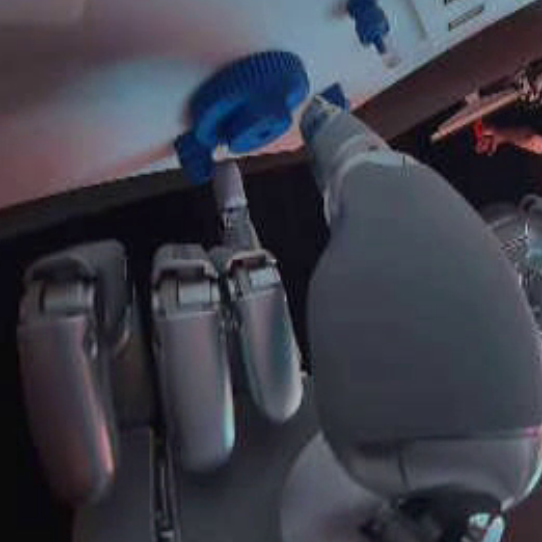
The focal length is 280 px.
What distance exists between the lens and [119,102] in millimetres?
90

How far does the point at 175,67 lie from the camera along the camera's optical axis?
0.088m

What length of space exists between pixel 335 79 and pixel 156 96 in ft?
0.370

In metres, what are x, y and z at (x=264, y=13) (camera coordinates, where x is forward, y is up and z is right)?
(0.079, 0.070, -0.004)

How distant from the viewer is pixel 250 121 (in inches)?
4.61

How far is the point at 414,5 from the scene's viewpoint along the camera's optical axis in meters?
0.086

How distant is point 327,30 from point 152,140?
0.096 meters

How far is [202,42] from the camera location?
0.266 feet

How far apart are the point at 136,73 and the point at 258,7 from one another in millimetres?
45

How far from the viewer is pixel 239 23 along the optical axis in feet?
0.262

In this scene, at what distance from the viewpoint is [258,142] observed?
0.455ft

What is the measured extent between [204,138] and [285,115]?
0.040 m

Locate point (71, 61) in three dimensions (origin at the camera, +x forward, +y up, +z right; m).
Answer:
(0.060, 0.045, -0.059)

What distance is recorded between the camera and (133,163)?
0.146m

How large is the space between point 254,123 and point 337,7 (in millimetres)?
54

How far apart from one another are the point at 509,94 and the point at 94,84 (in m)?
1.562

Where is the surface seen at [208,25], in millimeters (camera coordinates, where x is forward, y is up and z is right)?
(75, 62, -22)

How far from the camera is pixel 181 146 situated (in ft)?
0.467
